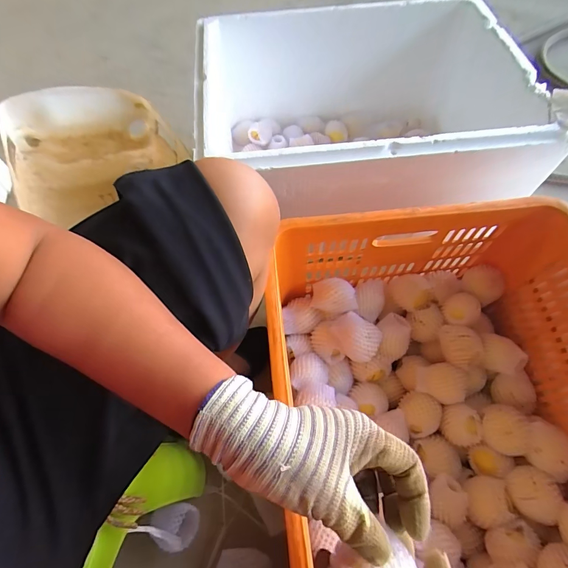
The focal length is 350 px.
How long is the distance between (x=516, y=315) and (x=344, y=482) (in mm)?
513

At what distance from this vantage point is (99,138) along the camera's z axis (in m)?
0.785

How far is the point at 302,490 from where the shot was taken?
21.0 centimetres

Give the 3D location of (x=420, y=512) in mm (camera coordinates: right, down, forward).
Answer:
(90, 149, 233)

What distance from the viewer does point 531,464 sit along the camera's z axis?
1.647ft

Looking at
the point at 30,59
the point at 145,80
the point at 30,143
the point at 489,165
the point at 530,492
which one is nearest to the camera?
the point at 530,492

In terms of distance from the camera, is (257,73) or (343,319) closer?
(343,319)

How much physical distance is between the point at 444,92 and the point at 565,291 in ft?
2.010

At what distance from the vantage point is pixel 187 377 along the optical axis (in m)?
0.233

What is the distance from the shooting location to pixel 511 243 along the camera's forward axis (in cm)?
55.7

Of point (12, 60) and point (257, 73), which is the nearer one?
point (257, 73)

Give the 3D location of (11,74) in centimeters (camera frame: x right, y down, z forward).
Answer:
(-102.5, -78.9, 130.3)

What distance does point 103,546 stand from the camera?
0.421m

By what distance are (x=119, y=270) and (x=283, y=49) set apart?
730 millimetres

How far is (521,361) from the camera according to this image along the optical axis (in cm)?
53.3

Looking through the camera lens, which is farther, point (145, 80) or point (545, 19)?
point (545, 19)

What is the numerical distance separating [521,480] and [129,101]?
99.4cm

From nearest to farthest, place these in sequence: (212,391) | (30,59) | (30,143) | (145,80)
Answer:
(212,391) → (30,143) → (145,80) → (30,59)

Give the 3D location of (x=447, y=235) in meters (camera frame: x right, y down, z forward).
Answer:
(0.239, -0.071, 0.509)

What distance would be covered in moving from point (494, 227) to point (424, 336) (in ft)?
0.666

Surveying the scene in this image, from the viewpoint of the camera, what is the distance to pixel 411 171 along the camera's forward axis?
1.864ft

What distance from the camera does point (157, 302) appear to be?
11.03 inches

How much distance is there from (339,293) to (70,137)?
662 millimetres
